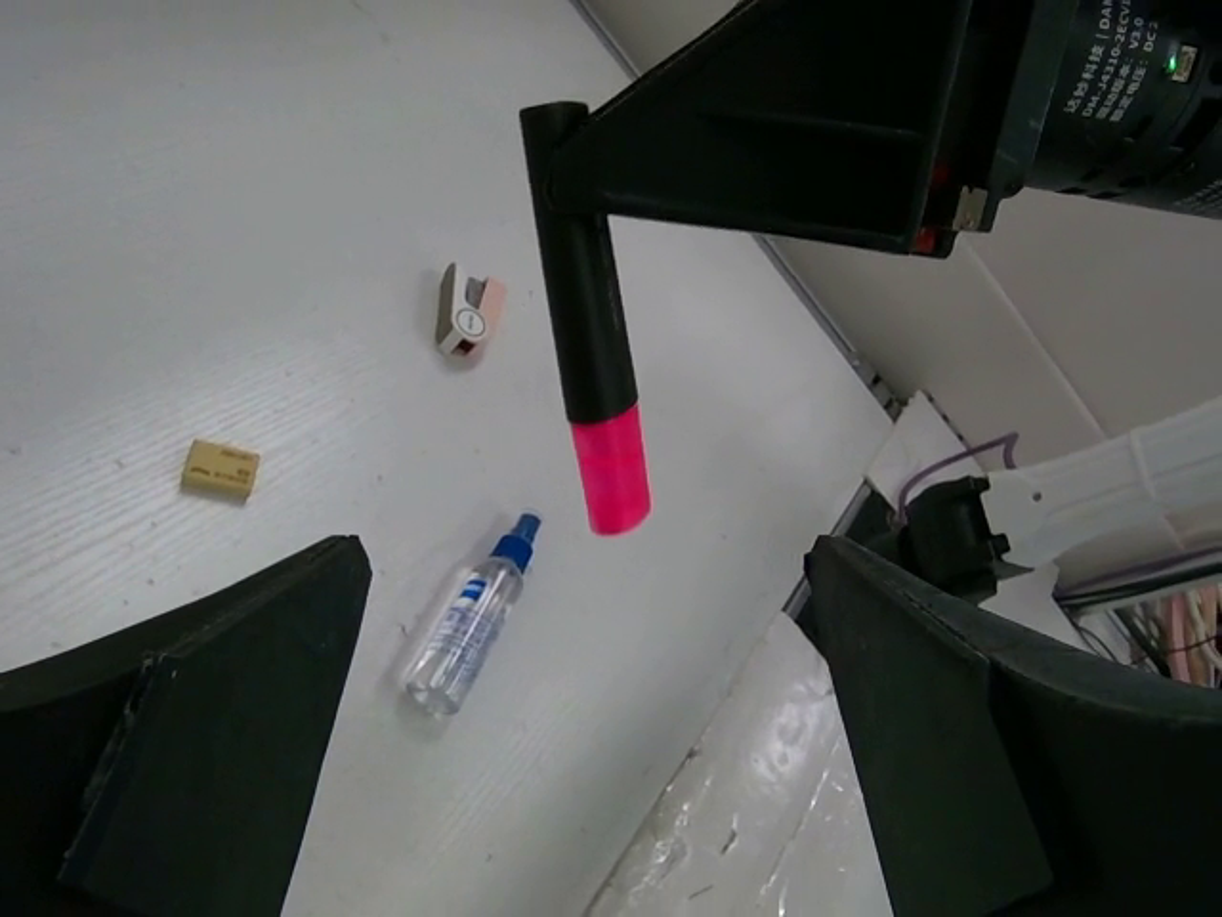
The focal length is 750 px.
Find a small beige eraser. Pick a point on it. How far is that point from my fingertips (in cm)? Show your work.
Where the fingertips would meet: pixel (586, 551), depth ≈ 14.9 cm
Small beige eraser: pixel (222, 469), depth ≈ 37.8 cm
Forward = object depth − fingertip depth = 37.8 − 14.9 = 22.9 cm
Right of the fingertips ≈ -19.5 cm
Down from the fingertips ≈ -1.7 cm
Straight-line distance = √(forward² + right² + down²) = √(22.9² + (-19.5)² + (-1.7)²) = 30.1 cm
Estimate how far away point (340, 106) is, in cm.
53.2
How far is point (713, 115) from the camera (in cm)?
16.0
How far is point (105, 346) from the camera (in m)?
0.38
